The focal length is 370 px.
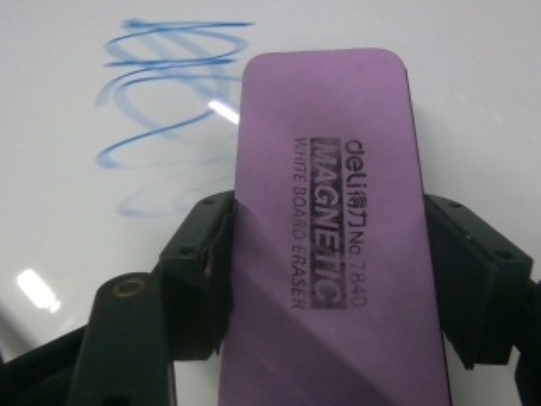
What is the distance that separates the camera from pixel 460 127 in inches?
5.21

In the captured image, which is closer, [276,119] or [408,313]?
[408,313]

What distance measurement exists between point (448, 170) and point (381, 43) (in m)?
0.062

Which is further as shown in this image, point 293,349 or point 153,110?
point 153,110

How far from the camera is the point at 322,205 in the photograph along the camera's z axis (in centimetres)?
8.9

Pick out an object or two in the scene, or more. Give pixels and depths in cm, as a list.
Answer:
- scribble (156,102): 14.8 cm
- eraser (330,229): 8.7 cm

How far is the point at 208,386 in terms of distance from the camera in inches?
4.15

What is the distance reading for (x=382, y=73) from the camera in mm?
100

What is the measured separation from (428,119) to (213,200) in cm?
9.0

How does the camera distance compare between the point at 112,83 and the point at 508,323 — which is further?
the point at 112,83

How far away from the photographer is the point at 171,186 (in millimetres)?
134

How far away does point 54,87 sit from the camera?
0.156 meters

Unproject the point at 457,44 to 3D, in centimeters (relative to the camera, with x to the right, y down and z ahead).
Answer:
(7.7, -6.5, 14.6)

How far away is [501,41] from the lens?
0.474 ft

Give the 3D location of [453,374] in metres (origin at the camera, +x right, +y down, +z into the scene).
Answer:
(0.053, 0.049, 0.102)

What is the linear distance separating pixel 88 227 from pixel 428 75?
140mm

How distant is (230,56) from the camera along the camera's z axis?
154 millimetres

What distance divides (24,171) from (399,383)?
0.479 ft
